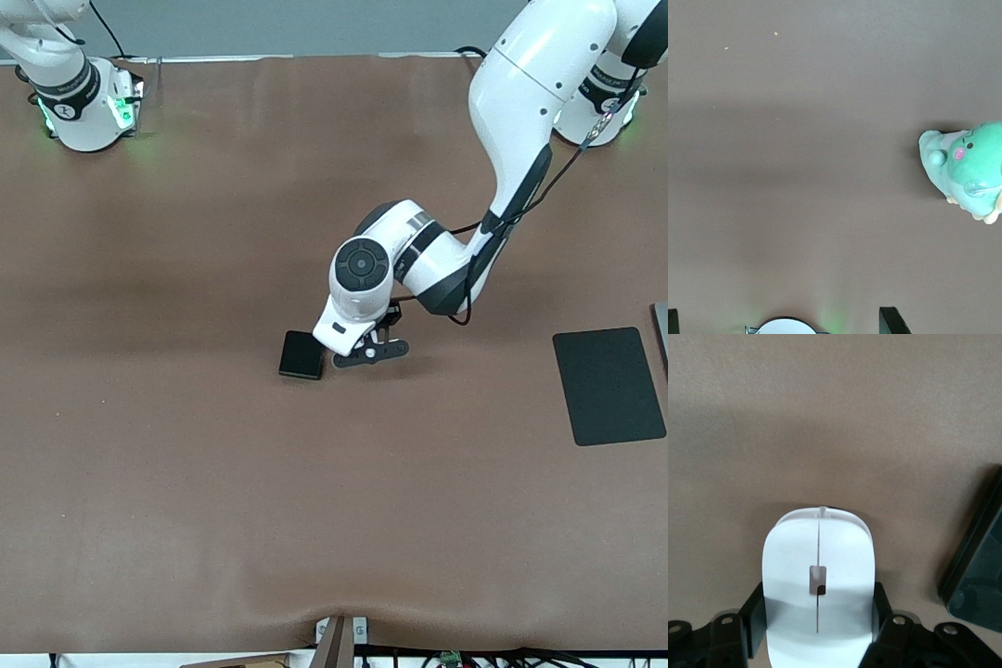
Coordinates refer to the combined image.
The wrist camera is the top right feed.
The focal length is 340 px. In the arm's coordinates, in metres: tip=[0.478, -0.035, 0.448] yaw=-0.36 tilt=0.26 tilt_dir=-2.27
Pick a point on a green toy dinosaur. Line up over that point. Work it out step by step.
Green toy dinosaur: at (977, 169)
Where the gripper would land: (816, 131)
Error right in the image ≈ 0.207 m
Error up in the image ≈ -0.014 m
Image right, in the arm's axes = (cos(yaw), sin(yaw)) = (cos(-0.36), sin(-0.36)) = (0.936, -0.352)
Image up, in the arm's axes = (-sin(yaw), cos(yaw)) = (0.352, 0.936)
Move = error right × image right + error up × image up = 0.207 × (0.936, -0.352) + (-0.014) × (0.352, 0.936) = (0.189, -0.086) m
New position = tip + move = (0.478, -0.035) + (0.189, -0.086) = (0.667, -0.121) m
Length of the move = √(0.189² + (-0.086)²) = 0.208 m
Lined up already (within 0.02 m)? 0.208 ≥ 0.02, so no
